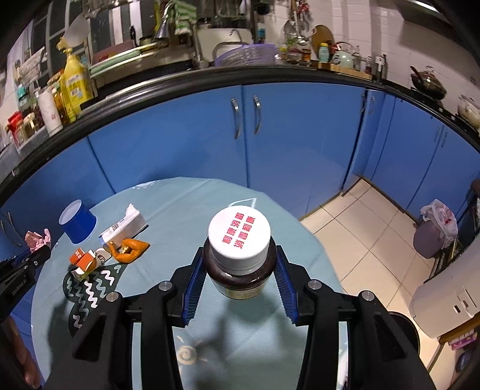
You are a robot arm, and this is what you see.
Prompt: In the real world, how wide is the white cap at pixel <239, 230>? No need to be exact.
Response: about 0.03 m

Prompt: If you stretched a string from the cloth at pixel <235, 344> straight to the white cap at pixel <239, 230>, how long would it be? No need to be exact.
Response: about 0.15 m

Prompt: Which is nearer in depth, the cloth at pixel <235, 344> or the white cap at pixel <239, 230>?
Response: the white cap

